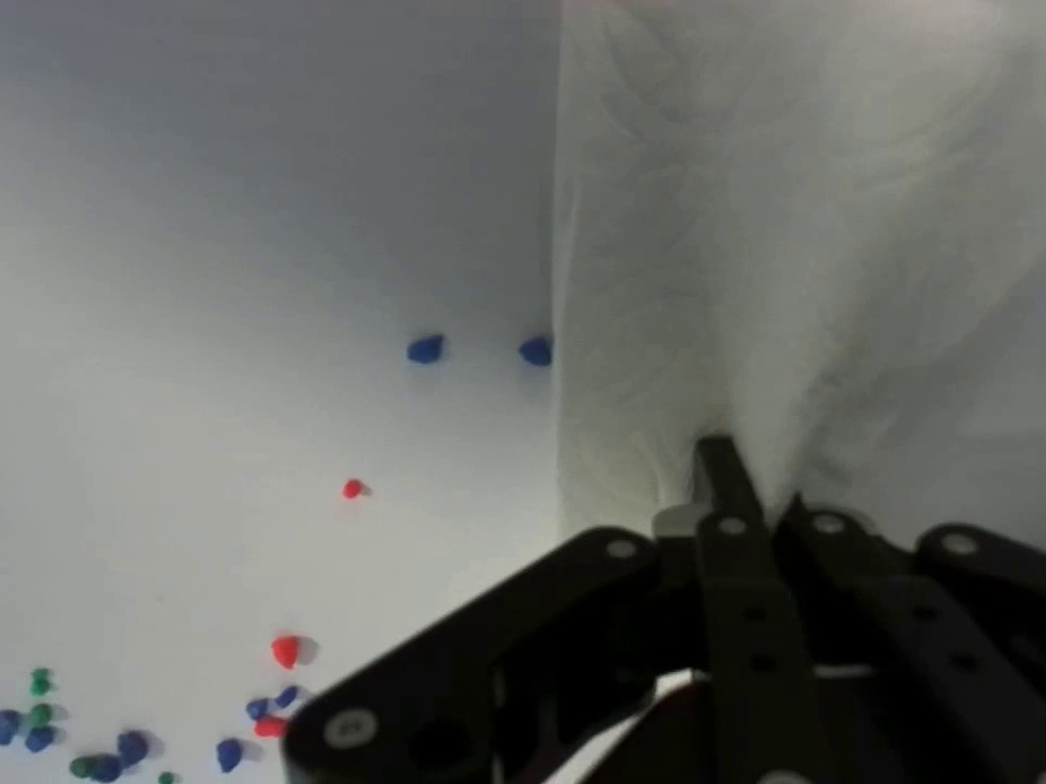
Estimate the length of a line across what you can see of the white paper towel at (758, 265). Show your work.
Real size ≈ 9.8 cm
Endpoints: (554, 265), (1032, 265)
Apparent size = 1032 − 554 = 478 px
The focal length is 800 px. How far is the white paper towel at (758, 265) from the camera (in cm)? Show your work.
Distance = focal length × real size / apparent size = 800 × 9.8 / 478 = 16.4 cm
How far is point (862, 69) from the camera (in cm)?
14.7
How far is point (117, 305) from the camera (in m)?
0.159
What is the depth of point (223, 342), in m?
0.163
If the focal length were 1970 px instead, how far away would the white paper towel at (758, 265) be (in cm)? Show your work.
Distance = focal length × real size / apparent size = 1970 × 9.8 / 478 = 40.4 cm
